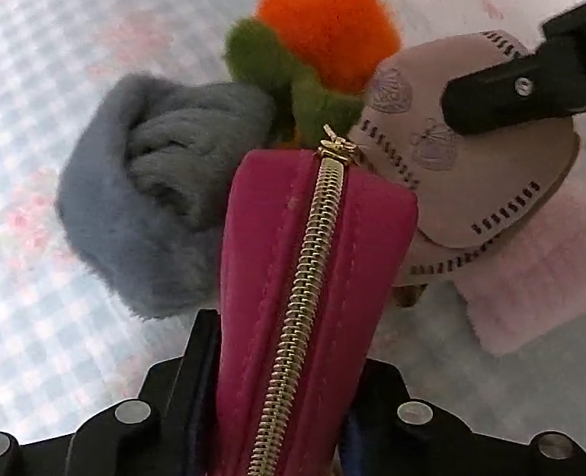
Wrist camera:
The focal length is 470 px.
**From this vantage point, how far off is the spot at pixel (x=4, y=56)? Roughly is fine.**
7 inches

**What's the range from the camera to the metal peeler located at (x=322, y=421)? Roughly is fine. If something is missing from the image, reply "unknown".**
unknown

**Give a pixel on a light pink cloth, and its distance along the optical axis in inches. If something is missing from the image, reply "unknown".**
(x=534, y=274), 6 inches

